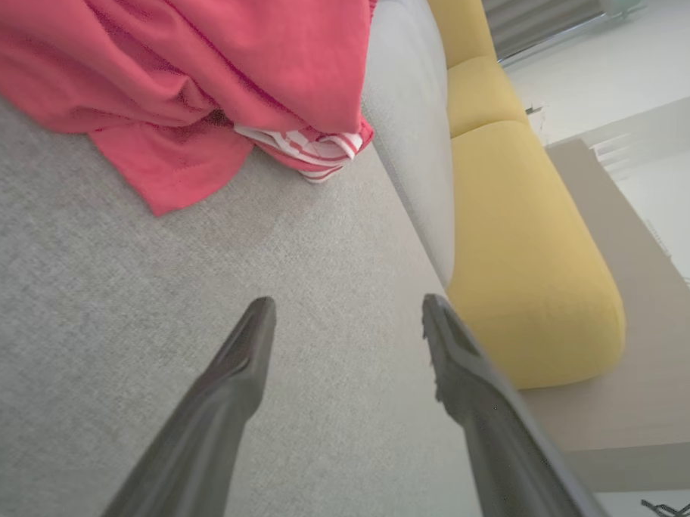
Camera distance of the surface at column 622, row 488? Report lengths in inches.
Approximately 34.6 in.
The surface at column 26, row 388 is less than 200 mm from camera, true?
yes
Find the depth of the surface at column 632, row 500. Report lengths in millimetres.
It's roughly 882 mm from the lens.
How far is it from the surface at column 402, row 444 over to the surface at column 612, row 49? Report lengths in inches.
105.3 in or so.
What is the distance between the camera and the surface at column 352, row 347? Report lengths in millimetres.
I'd say 245 mm.
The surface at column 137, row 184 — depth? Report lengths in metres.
I'd say 0.145 m.
